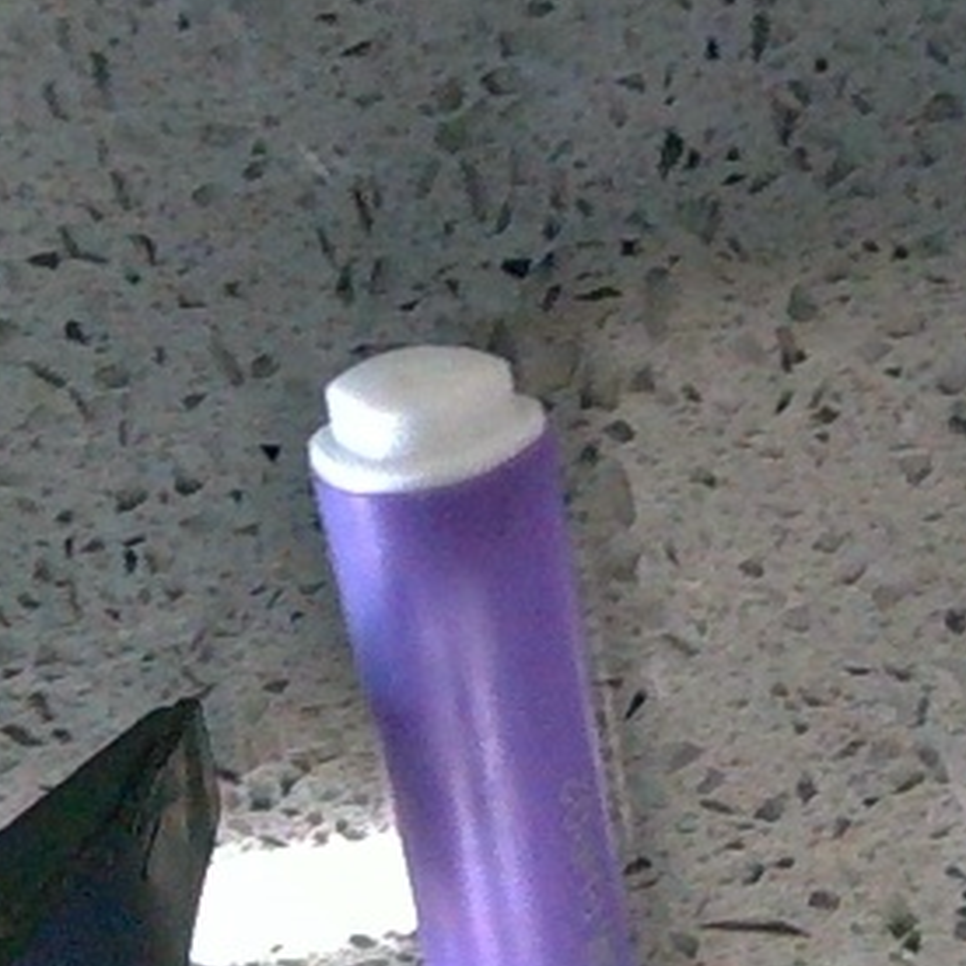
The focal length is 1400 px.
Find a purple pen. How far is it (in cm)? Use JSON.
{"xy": [435, 460], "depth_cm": 8.6}
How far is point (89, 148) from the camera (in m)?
0.090
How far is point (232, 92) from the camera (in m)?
0.088
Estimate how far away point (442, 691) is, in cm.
9.1
